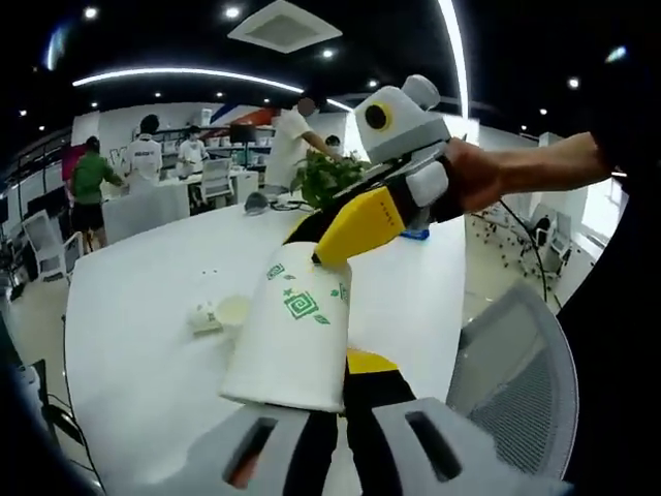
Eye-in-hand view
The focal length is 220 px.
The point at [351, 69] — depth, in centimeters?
Looks like 338.2 cm.
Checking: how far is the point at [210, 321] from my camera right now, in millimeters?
The depth is 325 mm.
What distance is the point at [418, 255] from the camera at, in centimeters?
About 72.6 cm.
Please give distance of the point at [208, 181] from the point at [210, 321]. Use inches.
~114.0 in
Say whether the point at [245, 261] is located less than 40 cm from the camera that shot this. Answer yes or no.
No
